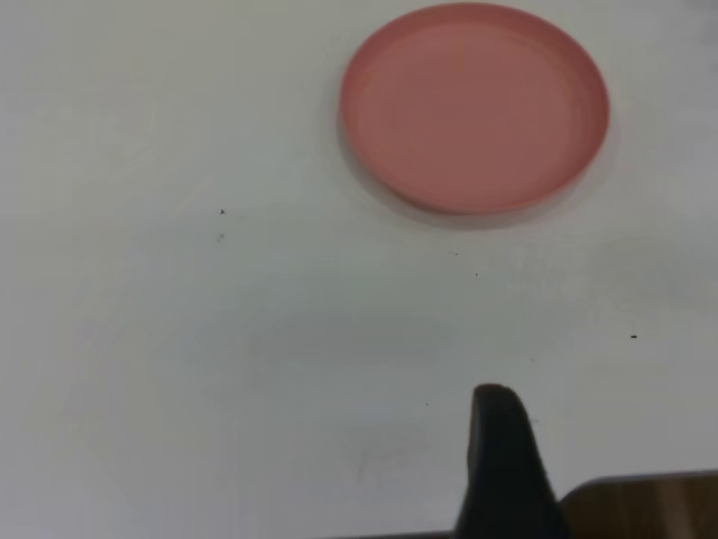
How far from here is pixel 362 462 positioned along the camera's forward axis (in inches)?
16.62

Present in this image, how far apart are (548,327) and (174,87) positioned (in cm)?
34.4

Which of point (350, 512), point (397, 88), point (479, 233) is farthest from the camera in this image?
point (397, 88)

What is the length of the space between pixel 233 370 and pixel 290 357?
3.7cm

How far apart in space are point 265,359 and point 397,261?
114 millimetres

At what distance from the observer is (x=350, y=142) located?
0.504m

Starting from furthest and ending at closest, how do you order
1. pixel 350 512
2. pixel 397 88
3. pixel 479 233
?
pixel 397 88, pixel 479 233, pixel 350 512

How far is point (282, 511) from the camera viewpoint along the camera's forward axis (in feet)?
1.348

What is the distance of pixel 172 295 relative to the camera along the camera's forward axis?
0.473 meters

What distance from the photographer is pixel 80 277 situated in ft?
1.574

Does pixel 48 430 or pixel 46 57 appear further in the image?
pixel 46 57

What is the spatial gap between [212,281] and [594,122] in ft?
1.002

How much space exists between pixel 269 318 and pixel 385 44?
249 millimetres

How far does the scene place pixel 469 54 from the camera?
0.560 metres

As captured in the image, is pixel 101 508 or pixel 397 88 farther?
pixel 397 88

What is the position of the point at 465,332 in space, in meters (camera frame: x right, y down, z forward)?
(0.066, 0.037, 0.458)

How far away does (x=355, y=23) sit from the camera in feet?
1.900

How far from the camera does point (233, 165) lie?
20.44 inches

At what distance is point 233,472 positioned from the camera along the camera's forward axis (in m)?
0.421

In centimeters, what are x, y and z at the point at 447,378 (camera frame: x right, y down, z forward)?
(5.2, 6.6, 44.4)

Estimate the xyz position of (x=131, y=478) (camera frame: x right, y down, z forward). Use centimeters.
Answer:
(-14.2, 12.2, 42.0)

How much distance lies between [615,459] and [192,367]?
271 mm
